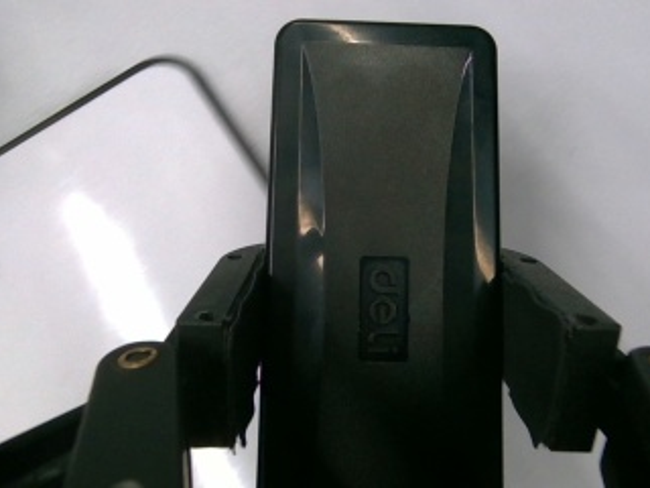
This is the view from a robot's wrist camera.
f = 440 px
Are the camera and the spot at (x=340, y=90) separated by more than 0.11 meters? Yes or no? no
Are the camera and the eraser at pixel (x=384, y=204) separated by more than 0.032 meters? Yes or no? yes
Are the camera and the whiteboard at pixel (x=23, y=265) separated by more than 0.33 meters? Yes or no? no
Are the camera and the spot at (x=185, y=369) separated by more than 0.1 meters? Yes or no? no
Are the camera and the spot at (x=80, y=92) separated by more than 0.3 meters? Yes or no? no
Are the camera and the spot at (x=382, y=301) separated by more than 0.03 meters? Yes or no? yes
